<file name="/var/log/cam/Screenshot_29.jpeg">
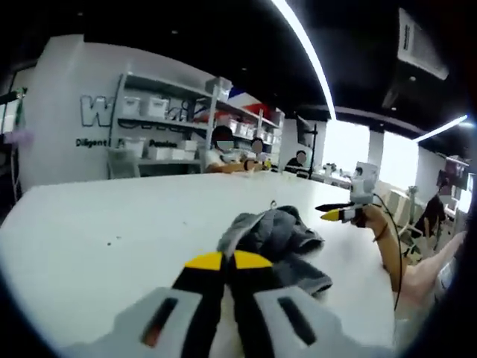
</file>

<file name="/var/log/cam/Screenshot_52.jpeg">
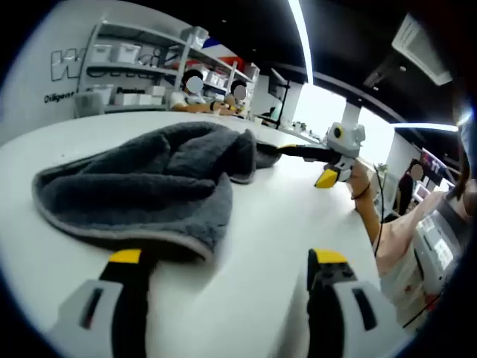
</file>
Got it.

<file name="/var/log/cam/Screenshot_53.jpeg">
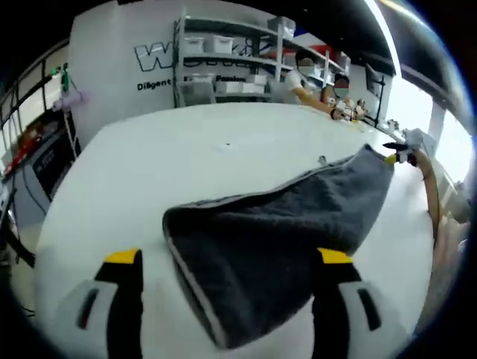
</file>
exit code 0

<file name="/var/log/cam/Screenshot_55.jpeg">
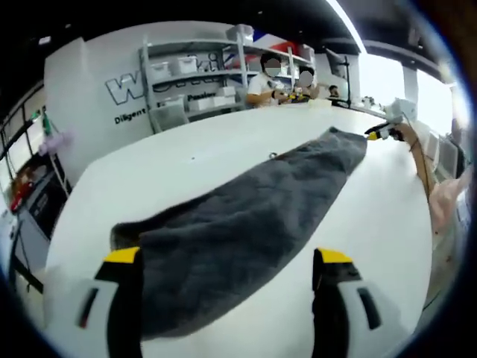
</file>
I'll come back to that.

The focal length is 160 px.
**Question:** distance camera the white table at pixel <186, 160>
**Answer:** Depth: 16.3 inches.

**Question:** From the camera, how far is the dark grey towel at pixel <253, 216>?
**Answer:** It's 7.4 inches away.

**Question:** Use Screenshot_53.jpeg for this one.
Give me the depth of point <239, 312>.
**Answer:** The camera is 3.6 inches from point <239, 312>.

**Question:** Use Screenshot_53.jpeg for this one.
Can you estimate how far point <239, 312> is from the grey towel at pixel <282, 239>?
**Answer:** It's about 3.5 inches.

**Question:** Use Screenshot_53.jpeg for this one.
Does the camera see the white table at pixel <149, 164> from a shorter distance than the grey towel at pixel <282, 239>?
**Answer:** No.

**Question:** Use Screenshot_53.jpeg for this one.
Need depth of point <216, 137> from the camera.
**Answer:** It's about 16.3 inches away.

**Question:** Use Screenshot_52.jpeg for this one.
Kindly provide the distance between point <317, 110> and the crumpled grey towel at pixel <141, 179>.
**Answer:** The distance is about 248.5 inches.

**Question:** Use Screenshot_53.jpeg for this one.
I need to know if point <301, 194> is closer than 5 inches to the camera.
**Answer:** No.

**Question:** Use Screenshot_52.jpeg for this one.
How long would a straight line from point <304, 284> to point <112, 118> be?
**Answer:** About 36.2 inches, straight-line.

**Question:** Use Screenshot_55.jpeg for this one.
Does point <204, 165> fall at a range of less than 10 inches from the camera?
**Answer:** No.

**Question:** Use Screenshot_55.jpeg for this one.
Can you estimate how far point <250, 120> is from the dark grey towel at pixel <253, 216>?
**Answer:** ~26.7 inches

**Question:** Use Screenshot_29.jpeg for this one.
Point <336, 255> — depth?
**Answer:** The depth is 12.7 inches.

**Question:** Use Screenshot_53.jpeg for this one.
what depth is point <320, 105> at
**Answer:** Its depth is about 38.4 inches.

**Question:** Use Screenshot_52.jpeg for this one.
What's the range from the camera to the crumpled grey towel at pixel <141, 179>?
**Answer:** About 5.9 inches.

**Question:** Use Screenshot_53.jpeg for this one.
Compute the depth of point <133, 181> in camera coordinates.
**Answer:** The camera is 9.8 inches from point <133, 181>.

